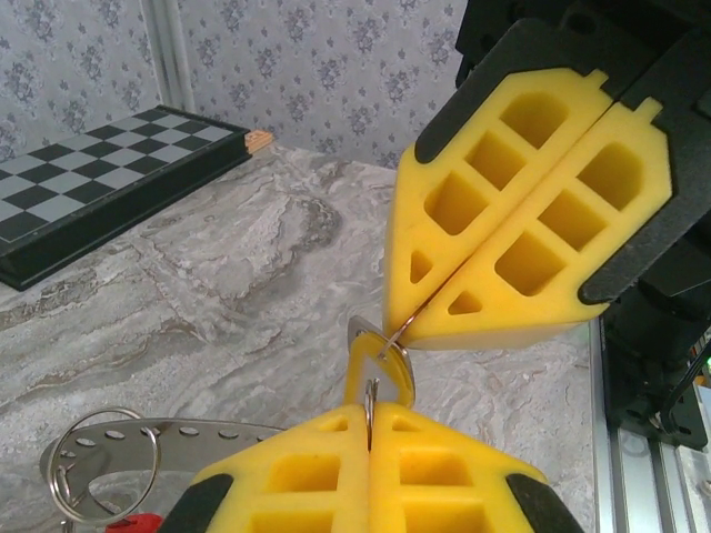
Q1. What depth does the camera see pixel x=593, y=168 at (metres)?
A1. 0.087 metres

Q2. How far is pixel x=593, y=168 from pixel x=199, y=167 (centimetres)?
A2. 56.3 centimetres

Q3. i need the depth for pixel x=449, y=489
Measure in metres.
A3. 0.060 metres

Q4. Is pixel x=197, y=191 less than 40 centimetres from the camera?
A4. no

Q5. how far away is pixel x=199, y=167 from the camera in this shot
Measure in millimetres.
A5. 574 millimetres

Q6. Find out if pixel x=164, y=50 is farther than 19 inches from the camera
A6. yes

